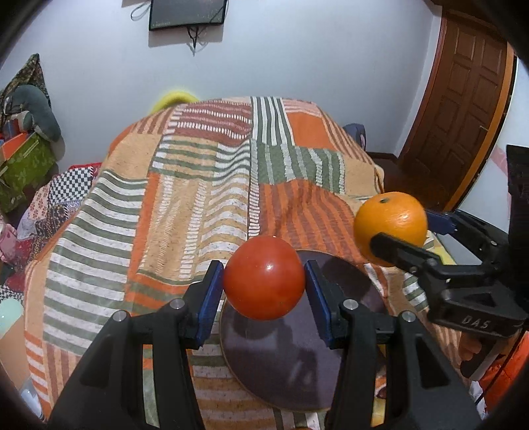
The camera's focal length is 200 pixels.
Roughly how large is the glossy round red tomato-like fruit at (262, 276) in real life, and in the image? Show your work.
True size ≈ 4.4 cm
Edges: (236, 250), (293, 307)
Size in pixels = √((293 − 236)² + (307 − 250)²) = 81 px
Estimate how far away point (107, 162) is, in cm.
27.3
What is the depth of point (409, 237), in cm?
11.7
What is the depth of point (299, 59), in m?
0.977
